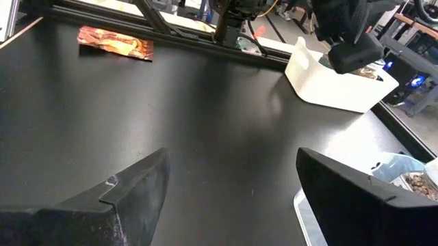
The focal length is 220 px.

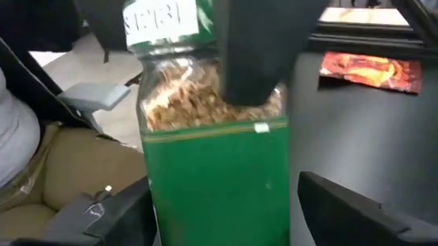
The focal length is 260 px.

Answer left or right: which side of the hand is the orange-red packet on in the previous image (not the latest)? left
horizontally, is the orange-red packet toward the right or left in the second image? right
